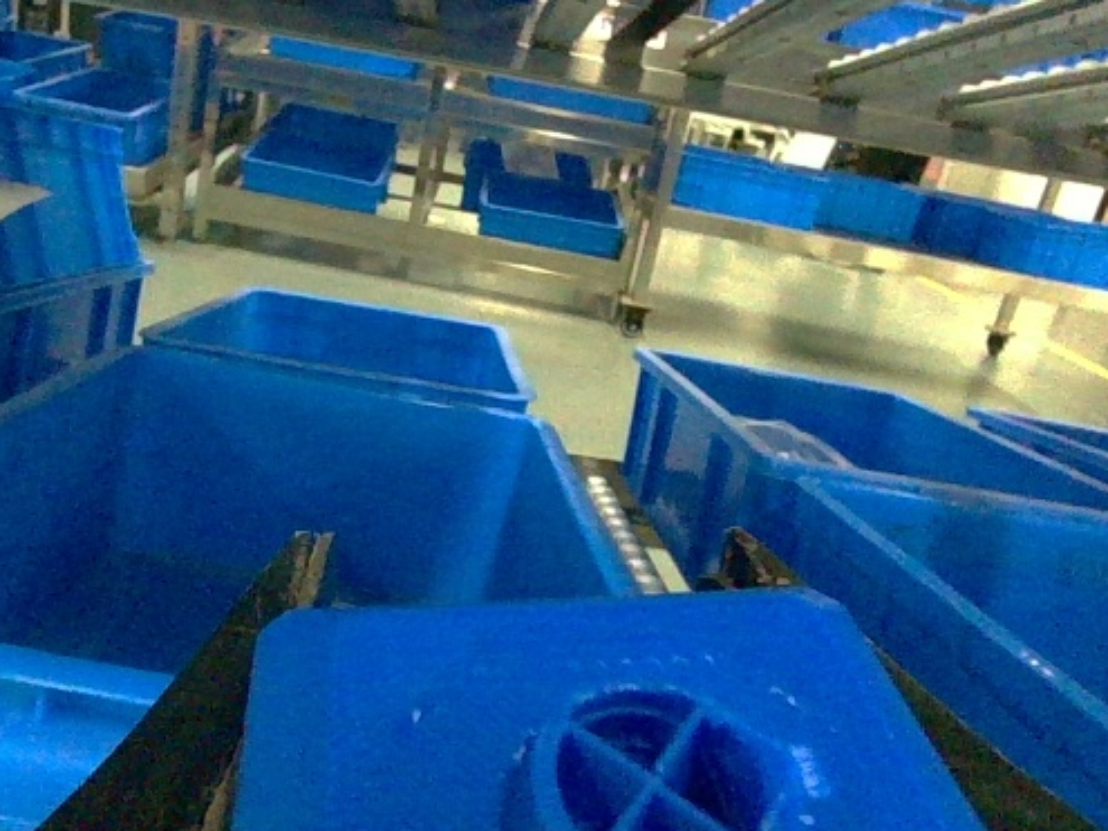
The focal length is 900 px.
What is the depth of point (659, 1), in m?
0.780
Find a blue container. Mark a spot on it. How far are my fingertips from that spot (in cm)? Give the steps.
Where the fingertips would meet: at (524, 541), depth: about 10.0 cm
Blue container: at (406, 352), depth: about 106.7 cm
Forward = object depth - fingertip depth = 106.7 - 10.0 = 96.7 cm
Right of the fingertips: about -5.6 cm
Down from the fingertips: about -0.5 cm
Straight-line distance = sqrt(forward^2 + right^2 + down^2) = sqrt(96.7^2 + (-5.6)^2 + (-0.5)^2) = 96.9 cm
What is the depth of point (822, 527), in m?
0.584
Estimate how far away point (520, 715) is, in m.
0.059
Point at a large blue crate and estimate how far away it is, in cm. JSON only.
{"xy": [724, 435], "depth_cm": 76.2}
